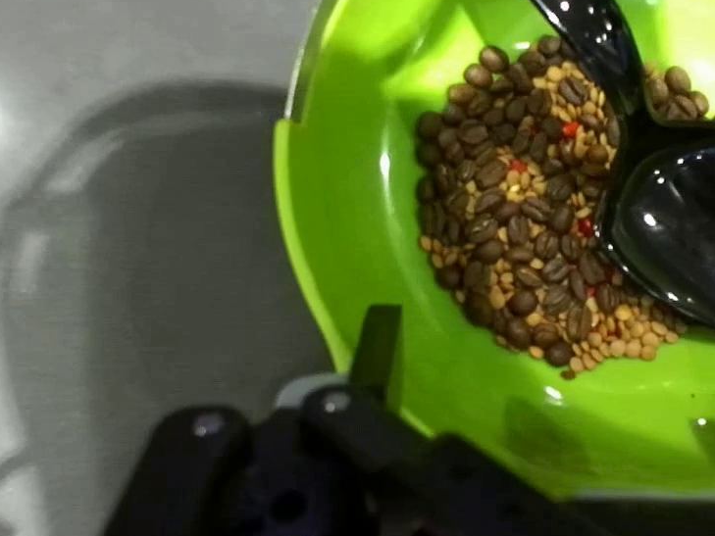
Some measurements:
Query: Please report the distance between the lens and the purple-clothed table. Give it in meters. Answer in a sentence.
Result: This image doesn't seem to have a purple-clothed table in it.
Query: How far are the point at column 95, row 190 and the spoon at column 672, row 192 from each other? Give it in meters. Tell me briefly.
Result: About 0.195 m.
